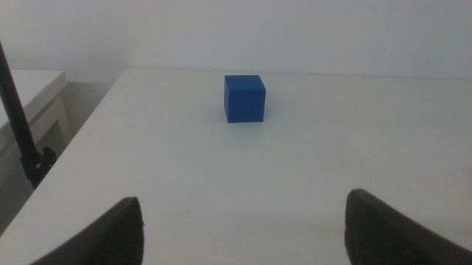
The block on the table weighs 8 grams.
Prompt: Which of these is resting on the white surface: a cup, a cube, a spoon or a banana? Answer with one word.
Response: Cube

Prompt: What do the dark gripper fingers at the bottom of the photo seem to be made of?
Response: Black plastic or rubber

Prompt: Please tell me the depth of the dark stand pole at (18, 126) as seen from the camera.
Response: 43.4 cm

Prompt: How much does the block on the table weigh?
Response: The block weighs 8 grams.

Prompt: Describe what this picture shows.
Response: A blue block sits on a white tabletop against a pale grey background, with two dark gripper fingers at the bottom and a dark pole at the left edge.

